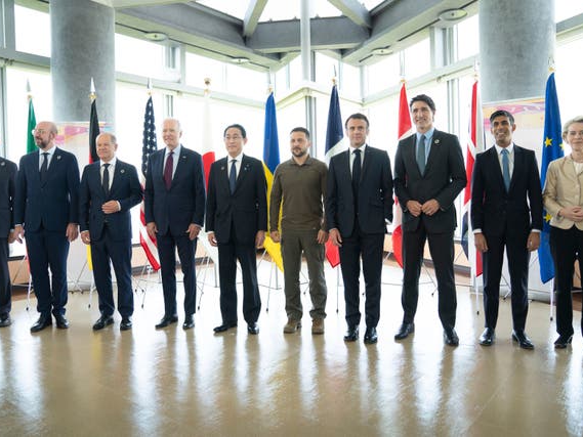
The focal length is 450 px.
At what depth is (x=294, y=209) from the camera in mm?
3383

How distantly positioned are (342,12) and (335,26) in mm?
698

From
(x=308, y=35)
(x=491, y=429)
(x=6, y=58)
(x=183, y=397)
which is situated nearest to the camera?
(x=491, y=429)

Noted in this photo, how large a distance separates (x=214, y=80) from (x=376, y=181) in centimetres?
579

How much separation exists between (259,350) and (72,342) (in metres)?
1.44

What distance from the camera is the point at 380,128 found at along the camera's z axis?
8122 mm

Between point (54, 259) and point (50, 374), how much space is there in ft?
4.27

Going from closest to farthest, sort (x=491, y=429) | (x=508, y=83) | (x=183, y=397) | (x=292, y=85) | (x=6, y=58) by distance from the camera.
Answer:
(x=491, y=429) < (x=183, y=397) < (x=508, y=83) < (x=6, y=58) < (x=292, y=85)

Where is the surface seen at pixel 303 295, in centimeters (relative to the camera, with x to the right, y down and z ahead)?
(14, 87, 515)

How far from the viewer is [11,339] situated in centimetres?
342

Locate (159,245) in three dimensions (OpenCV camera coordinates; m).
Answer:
(-1.08, 0.22, 3.69)

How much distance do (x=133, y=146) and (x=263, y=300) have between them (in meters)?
3.72

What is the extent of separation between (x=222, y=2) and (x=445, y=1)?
3.60 m

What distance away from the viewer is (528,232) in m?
3.04

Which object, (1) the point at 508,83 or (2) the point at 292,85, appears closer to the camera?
(1) the point at 508,83

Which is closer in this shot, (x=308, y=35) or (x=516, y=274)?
(x=516, y=274)

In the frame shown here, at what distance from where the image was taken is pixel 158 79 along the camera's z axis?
23.6 feet

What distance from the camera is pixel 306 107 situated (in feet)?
26.7

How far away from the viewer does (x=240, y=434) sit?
1954mm

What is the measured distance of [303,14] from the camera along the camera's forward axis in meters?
7.16

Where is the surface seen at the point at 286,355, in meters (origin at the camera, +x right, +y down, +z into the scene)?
(-0.03, 0.91, 2.98)

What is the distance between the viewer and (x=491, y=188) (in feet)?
10.1

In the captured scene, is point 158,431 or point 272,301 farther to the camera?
point 272,301
